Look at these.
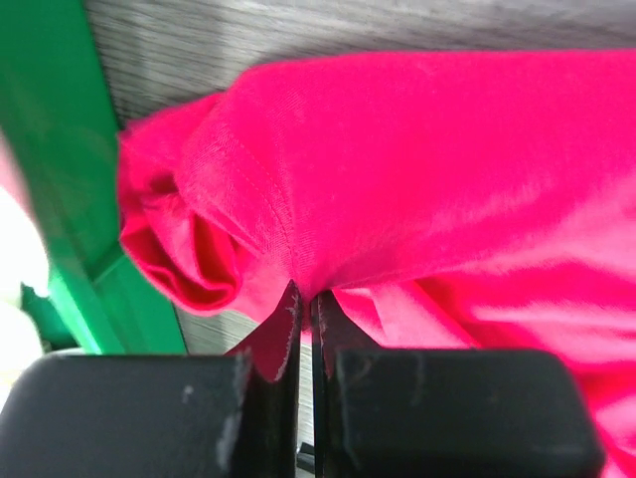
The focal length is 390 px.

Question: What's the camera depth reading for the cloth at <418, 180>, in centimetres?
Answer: Somewhere near 12.8 cm.

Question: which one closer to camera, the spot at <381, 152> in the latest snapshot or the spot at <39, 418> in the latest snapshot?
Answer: Closer: the spot at <39, 418> in the latest snapshot

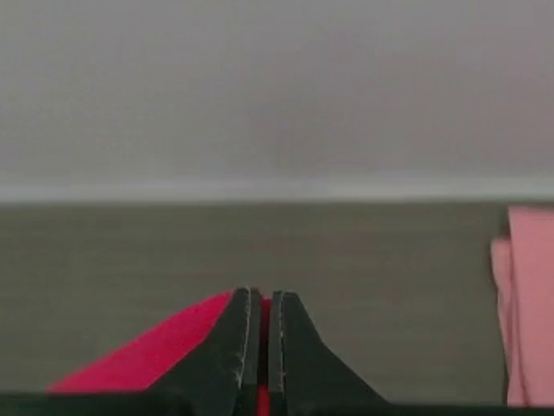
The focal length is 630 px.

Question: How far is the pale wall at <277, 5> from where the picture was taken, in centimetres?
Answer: 43.3 cm or so.

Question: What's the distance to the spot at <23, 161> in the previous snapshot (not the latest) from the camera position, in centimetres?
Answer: The depth is 11.7 cm.

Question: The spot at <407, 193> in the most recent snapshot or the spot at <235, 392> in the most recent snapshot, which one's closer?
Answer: The closer one is the spot at <235, 392> in the most recent snapshot.

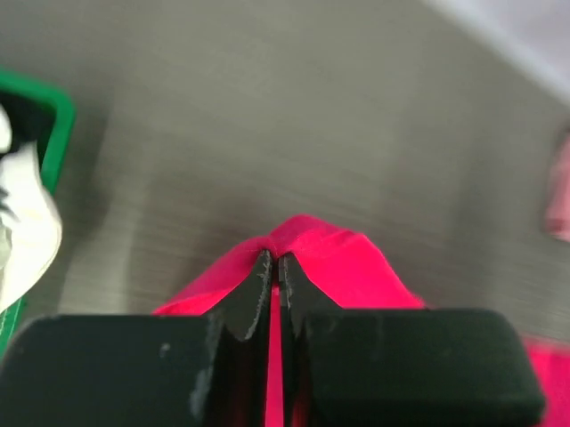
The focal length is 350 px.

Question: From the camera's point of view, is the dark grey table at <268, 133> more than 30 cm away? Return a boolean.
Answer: True

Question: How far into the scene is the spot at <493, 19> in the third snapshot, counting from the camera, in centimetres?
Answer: It's roughly 49.0 cm from the lens.

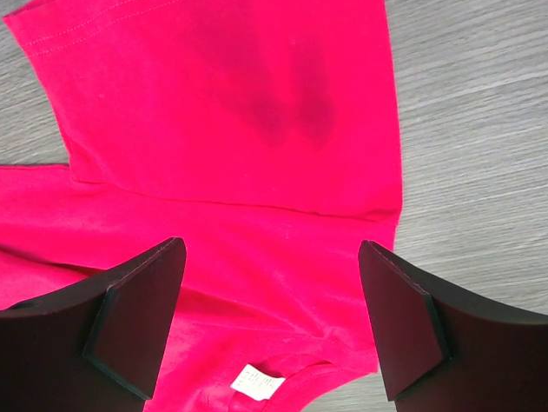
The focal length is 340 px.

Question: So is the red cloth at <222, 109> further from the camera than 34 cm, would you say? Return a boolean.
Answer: False

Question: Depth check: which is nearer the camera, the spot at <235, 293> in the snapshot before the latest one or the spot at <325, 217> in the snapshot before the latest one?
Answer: It looks like the spot at <235, 293> in the snapshot before the latest one is nearer.

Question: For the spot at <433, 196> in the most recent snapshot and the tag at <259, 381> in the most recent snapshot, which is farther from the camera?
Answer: The farther one is the tag at <259, 381> in the most recent snapshot.

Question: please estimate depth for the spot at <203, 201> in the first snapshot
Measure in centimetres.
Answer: Approximately 14.5 cm.

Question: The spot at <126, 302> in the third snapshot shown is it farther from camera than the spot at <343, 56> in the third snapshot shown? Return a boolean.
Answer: False

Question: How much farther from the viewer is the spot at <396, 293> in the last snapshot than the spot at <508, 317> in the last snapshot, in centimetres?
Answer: By about 3.9 cm.

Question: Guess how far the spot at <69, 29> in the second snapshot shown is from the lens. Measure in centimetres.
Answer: Around 47.4 cm.

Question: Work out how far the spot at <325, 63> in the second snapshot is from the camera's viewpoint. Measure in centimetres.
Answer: 47.8 cm, roughly.

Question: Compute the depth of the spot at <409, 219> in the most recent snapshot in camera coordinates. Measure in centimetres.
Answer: Somewhere near 21.4 cm.

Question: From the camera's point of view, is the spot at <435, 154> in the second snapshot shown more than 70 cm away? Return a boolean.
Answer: False

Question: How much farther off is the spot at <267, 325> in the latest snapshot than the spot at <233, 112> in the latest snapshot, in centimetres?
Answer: It's 5.0 cm deeper.

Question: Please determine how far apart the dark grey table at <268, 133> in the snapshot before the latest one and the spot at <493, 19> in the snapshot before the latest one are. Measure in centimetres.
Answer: It's about 37.2 cm.

